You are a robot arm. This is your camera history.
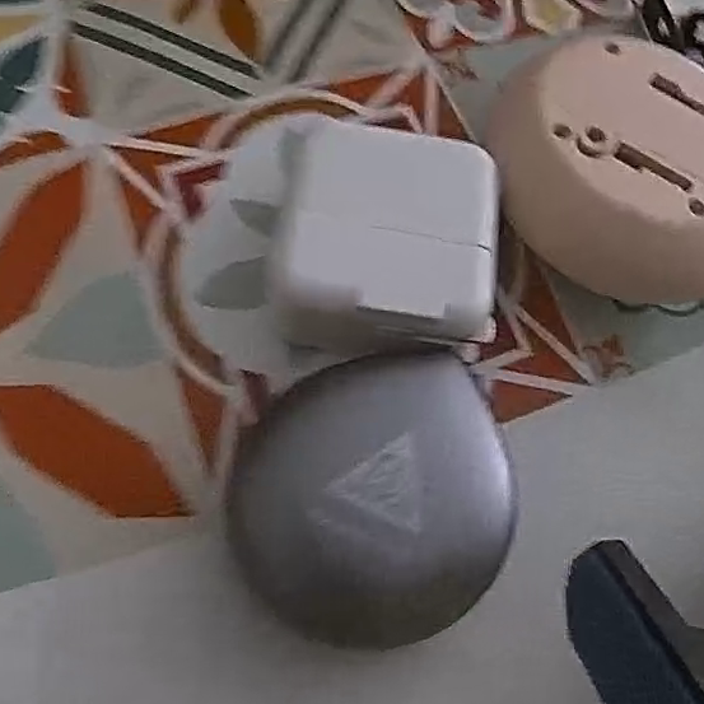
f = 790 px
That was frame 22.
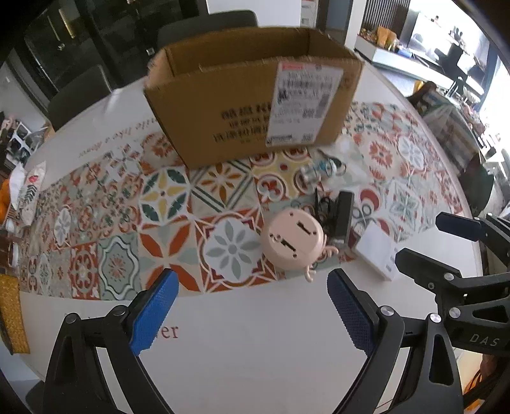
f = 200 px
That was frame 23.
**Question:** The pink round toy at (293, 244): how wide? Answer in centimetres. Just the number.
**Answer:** 6.8

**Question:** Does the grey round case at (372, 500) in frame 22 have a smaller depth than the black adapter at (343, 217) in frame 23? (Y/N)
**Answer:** Y

